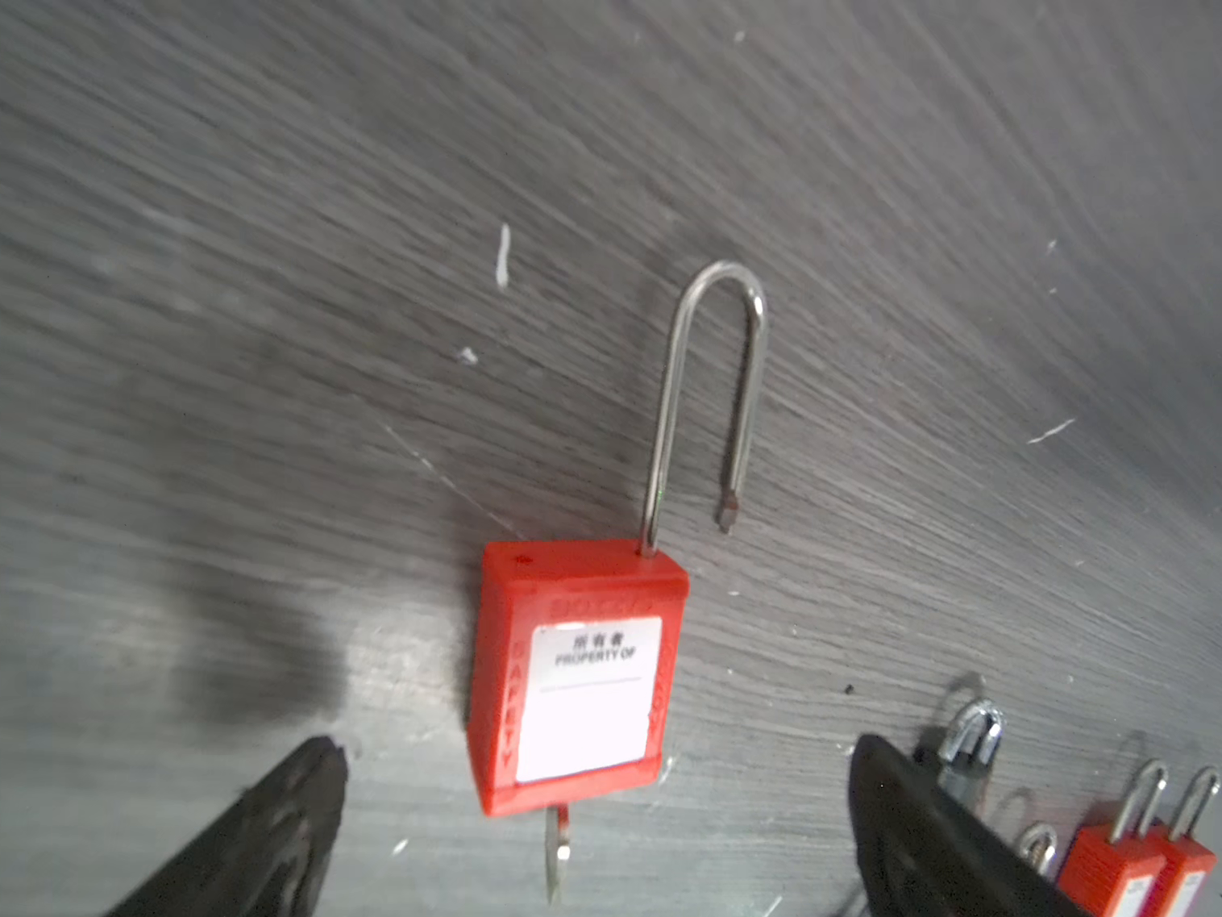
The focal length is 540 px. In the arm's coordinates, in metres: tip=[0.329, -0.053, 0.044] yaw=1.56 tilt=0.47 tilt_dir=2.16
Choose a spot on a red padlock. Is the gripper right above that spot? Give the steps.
Red padlock: at (577, 678)
Where the gripper would land: (562, 735)
Offset right in the picture ≈ 0.003 m
Offset up in the picture ≈ 0.011 m
Picture right, in the arm's axes = (cos(yaw), sin(yaw)) = (cos(1.56), sin(1.56)) = (0.011, 1.000)
Picture up, in the arm's axes = (-sin(yaw), cos(yaw)) = (-1.000, 0.011)
Move = offset right × picture right + offset up × picture up = 0.003 × (0.011, 1.000) + 0.011 × (-1.000, 0.011) = (-0.011, 0.003) m
New position = tip + move = (0.329, -0.053) + (-0.011, 0.003) = (0.318, -0.050) m
Length of the move = √((-0.011)² + 0.003²) = 0.011 m
Lined up (within 0.02 m)? 0.011 < 0.02, so yes
